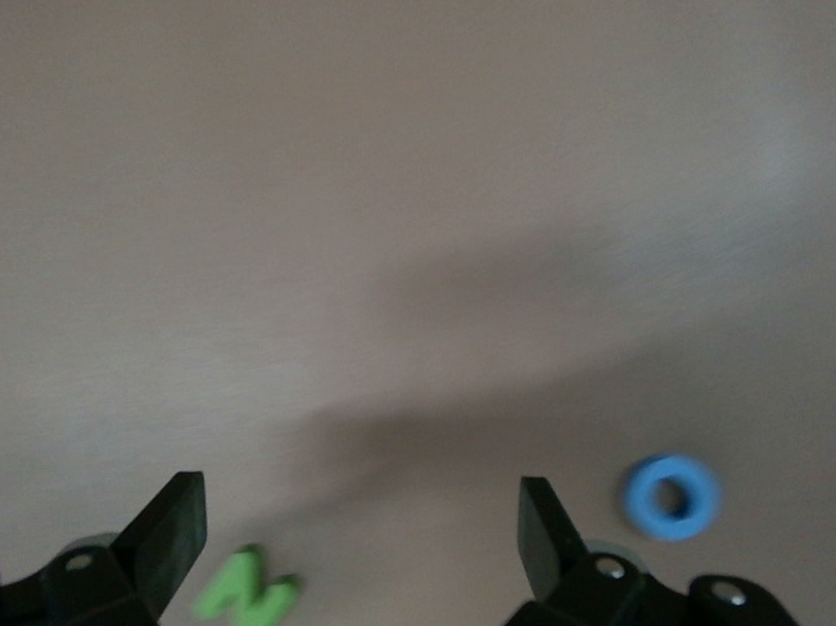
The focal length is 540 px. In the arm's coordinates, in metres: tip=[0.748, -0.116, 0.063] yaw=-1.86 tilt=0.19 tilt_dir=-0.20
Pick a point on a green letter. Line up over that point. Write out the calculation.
Green letter: at (243, 589)
Where the gripper would land: (376, 460)
Gap right in the image ~ -0.056 m
Gap up in the image ~ -0.052 m
Image right, in the arm's axes = (cos(yaw), sin(yaw)) = (cos(-1.86), sin(-1.86)) = (-0.285, -0.958)
Image up, in the arm's axes = (-sin(yaw), cos(yaw)) = (0.958, -0.285)
Move = gap right * image right + gap up * image up = -0.056 * (-0.285, -0.958) + (-0.052) * (0.958, -0.285) = (-0.034, 0.068) m
Target = tip + move = (0.748, -0.116) + (-0.034, 0.068) = (0.714, -0.048) m
Length of the move = sqrt((-0.034)**2 + 0.068**2) = 0.076 m
Lined up to begin with (within 0.02 m)? 0.076 >= 0.02, so no
